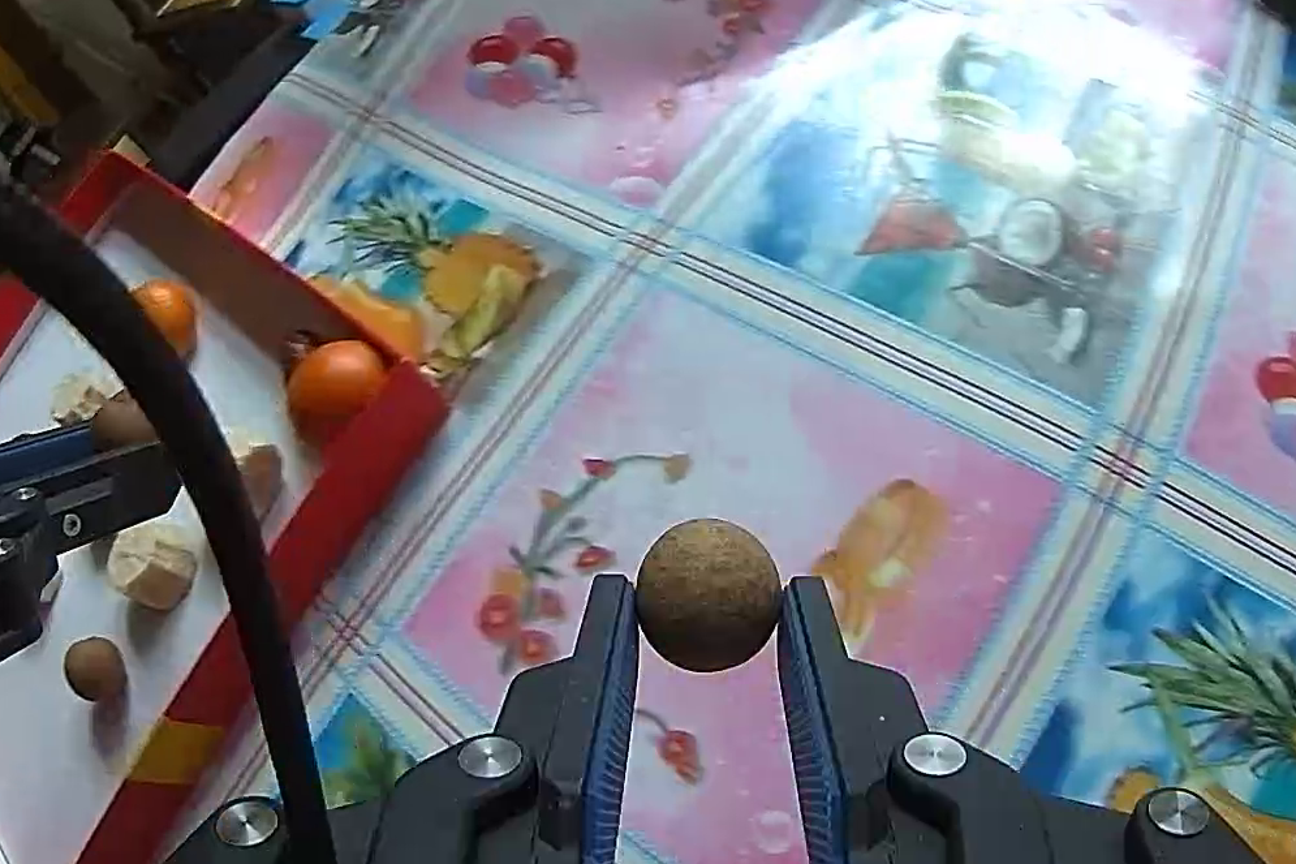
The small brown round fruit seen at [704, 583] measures 0.8 in across.
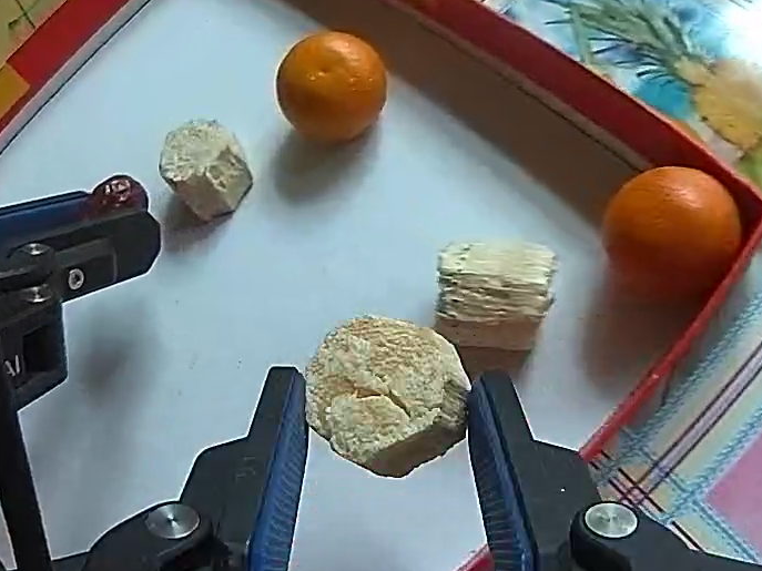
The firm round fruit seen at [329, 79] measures 1.3 in across.
